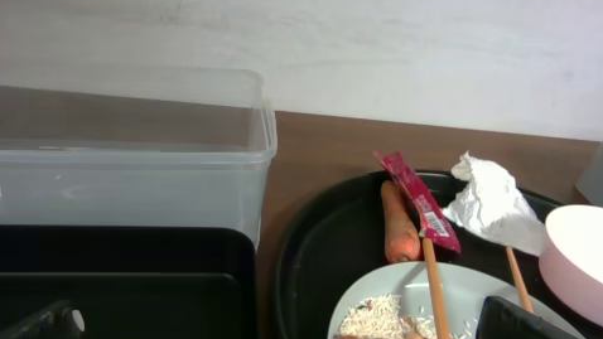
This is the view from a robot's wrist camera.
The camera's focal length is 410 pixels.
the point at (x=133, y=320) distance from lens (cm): 28
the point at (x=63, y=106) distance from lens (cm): 45
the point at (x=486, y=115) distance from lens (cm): 64
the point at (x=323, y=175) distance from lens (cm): 48
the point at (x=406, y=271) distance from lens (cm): 33
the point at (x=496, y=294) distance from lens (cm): 32
